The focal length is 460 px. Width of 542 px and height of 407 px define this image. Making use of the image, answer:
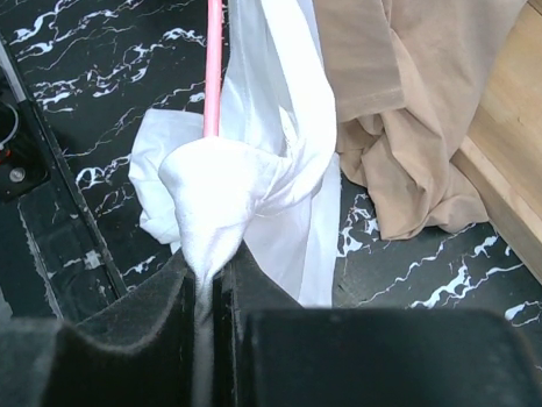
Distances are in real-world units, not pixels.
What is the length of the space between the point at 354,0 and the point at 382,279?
0.976 feet

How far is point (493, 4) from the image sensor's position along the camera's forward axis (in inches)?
17.86

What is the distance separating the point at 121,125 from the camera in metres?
0.568

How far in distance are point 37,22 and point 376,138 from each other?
50.2 centimetres

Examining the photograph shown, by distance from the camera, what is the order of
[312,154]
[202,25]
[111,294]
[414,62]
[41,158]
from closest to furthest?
1. [312,154]
2. [414,62]
3. [111,294]
4. [41,158]
5. [202,25]

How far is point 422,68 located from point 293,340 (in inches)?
18.88

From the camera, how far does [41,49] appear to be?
609 millimetres

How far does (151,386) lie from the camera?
0.057 metres

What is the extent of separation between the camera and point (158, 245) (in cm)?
51.9

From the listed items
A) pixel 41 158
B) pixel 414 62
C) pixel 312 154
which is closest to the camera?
pixel 312 154

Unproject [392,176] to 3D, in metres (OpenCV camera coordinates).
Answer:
(0.129, -0.029, 0.498)

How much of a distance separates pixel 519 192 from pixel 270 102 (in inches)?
16.93

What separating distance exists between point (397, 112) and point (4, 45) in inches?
21.33

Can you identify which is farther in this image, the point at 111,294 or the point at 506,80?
the point at 506,80

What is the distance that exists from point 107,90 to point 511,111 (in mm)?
496

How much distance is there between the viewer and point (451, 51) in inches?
18.12

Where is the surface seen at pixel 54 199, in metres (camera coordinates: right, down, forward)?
(-0.267, -0.005, 0.544)

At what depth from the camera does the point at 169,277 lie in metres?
0.101

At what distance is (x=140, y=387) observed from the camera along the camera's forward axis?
0.052 meters

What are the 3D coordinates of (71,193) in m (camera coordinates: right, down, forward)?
(-0.245, -0.012, 0.545)

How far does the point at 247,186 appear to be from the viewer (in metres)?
0.124

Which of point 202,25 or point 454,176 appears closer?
point 454,176

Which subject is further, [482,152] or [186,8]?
[186,8]
